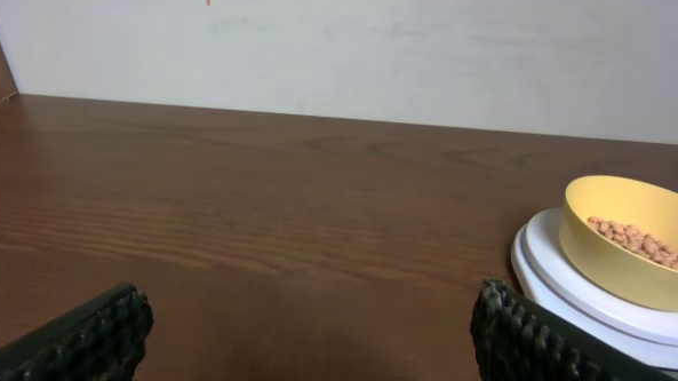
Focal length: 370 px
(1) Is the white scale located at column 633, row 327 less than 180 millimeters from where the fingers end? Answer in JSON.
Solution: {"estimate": false}
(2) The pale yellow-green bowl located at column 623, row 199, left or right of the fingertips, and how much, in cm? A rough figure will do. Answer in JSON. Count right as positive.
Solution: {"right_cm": 27}
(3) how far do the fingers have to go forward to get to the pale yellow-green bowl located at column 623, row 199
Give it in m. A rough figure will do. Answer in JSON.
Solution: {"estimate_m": 0.21}
